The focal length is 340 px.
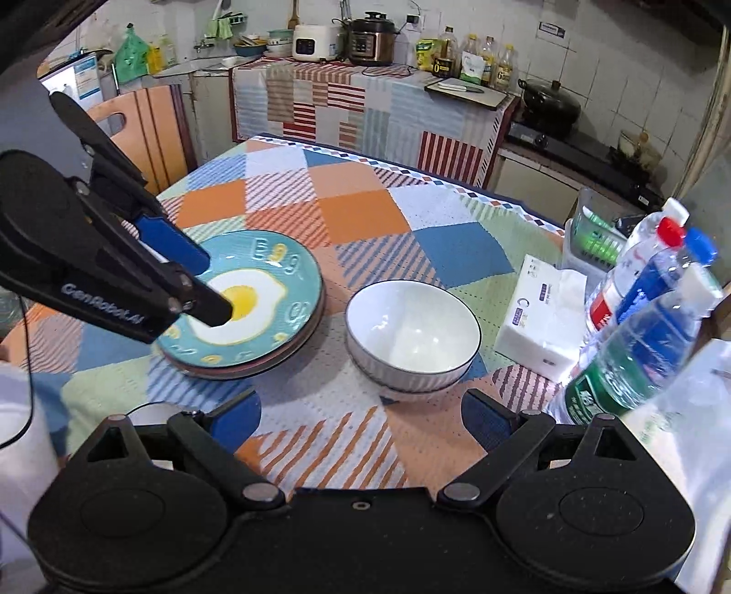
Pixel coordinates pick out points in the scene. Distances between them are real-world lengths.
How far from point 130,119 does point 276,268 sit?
0.610 m

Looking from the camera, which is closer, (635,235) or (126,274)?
(126,274)

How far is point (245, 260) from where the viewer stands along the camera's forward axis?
0.404 m

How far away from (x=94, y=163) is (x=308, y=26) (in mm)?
1680

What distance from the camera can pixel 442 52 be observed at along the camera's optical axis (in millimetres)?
1146

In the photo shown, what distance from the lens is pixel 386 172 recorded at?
1.980ft

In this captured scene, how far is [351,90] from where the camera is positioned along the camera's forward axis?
3.873 ft

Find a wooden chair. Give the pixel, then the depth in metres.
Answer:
[146,123], 0.593 metres

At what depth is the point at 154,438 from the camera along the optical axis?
0.078 m

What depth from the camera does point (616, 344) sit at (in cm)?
20.3

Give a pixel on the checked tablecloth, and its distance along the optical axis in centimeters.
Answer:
(357, 214), 51.2 centimeters

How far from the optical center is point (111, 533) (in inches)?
1.43

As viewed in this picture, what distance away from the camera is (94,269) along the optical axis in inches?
3.08

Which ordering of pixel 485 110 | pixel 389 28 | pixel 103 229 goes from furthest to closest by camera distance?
pixel 389 28 → pixel 485 110 → pixel 103 229

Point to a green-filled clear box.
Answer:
(594, 237)

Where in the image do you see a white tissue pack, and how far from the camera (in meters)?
(539, 315), 0.329 meters

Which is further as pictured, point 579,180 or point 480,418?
point 579,180

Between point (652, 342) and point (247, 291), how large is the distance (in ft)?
1.279

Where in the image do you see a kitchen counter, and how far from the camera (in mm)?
(366, 91), 1157 mm

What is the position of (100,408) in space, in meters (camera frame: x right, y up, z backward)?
(-0.283, -0.099, -0.286)

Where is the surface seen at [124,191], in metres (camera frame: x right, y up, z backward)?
(-0.121, 0.065, -0.137)

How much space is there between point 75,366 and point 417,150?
1.330 m
